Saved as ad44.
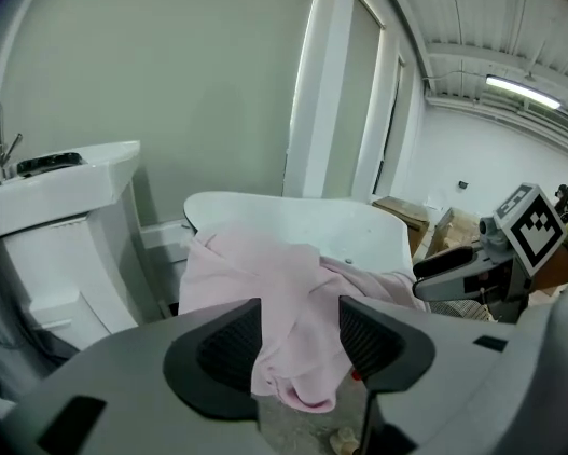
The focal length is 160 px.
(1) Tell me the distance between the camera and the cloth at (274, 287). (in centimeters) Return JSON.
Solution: {"answer_cm": 16.9}
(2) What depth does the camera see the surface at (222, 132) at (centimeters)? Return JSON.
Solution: {"answer_cm": 71.2}
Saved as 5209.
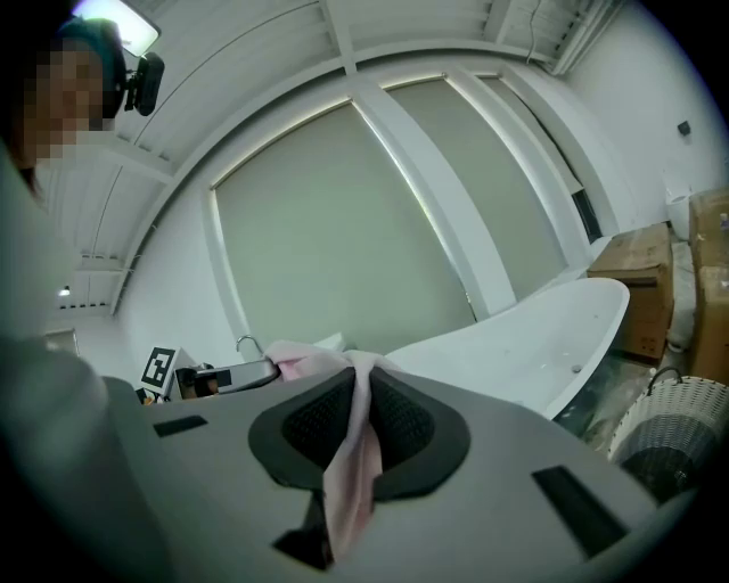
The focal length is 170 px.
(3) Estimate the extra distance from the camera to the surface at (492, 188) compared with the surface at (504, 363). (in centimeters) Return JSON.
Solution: {"answer_cm": 24.2}
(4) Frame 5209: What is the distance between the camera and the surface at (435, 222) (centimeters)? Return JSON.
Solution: {"answer_cm": 102.5}
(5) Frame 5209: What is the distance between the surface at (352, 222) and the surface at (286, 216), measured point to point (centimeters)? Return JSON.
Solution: {"answer_cm": 50.3}
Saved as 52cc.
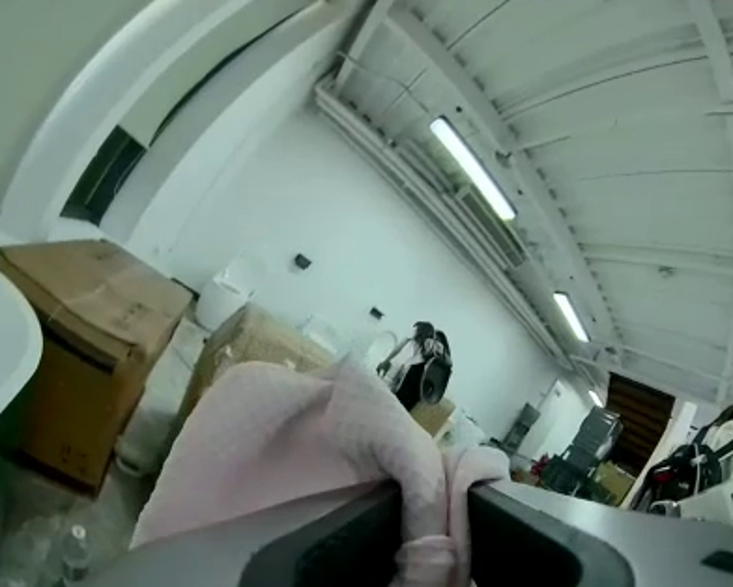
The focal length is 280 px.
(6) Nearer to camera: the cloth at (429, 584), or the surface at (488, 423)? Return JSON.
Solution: {"answer": "cloth at (429, 584)"}
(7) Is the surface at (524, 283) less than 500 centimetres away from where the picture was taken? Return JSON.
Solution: {"answer": true}
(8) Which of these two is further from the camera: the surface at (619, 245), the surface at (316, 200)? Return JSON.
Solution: {"answer": "surface at (316, 200)"}
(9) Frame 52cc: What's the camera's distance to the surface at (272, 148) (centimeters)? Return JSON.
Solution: {"answer_cm": 298.9}
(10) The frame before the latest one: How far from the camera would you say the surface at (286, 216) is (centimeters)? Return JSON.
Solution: {"answer_cm": 114.8}
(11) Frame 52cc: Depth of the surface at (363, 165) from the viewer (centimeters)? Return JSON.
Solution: {"answer_cm": 336.0}
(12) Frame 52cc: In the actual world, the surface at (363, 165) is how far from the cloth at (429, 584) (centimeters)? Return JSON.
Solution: {"answer_cm": 367.9}
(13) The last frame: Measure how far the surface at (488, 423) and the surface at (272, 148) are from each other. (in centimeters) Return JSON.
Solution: {"answer_cm": 512.7}
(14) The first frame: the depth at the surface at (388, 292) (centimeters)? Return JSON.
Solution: {"answer_cm": 20.5}
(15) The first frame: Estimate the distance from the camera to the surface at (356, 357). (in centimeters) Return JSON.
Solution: {"answer_cm": 7.2}
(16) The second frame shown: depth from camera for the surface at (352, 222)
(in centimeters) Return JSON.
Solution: {"answer_cm": 110.3}
